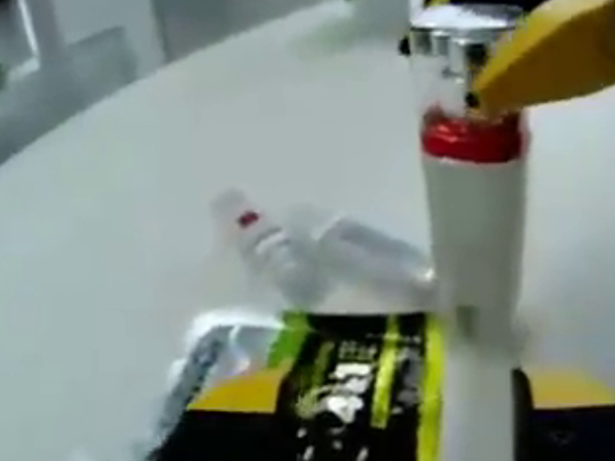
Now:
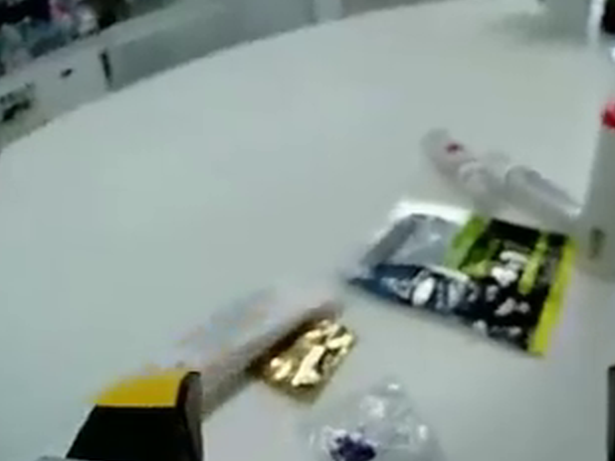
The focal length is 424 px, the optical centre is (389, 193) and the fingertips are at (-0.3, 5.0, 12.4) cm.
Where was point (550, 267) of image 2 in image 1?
[411, 370]
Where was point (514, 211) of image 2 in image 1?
[343, 292]
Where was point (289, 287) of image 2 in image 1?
out of view
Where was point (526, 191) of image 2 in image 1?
[353, 257]
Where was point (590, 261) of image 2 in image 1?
[465, 342]
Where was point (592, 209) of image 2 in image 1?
[449, 268]
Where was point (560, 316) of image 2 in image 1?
[441, 445]
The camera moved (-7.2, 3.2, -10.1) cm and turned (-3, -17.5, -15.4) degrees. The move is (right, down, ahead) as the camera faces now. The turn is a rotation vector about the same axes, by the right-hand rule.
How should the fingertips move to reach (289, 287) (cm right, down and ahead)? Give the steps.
Match in image 1: out of view, so can't triangulate
Estimated depth ≈ 30.1 cm
Right of the camera ≈ -7.4 cm
Down from the camera ≈ 6.9 cm
Offset = (right, down, depth) - fingertips = (-7.4, 6.9, 30.1) - (-0.3, 5.0, 12.4) = (-7.1, 1.9, 17.7) cm
Would closing now pinch that exact spot? no
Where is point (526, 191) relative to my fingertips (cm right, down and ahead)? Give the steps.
Match in image 1: (353, 257)
Lens distortion: too large to triangulate
Estimated depth ≈ 34.6 cm
Right of the camera ≈ 11.6 cm
Down from the camera ≈ -0.2 cm
Offset = (right, down, depth) - fingertips = (11.6, -0.2, 34.6) - (-0.3, 5.0, 12.4) = (11.9, -5.2, 22.2) cm
Would closing now pinch that exact spot? no
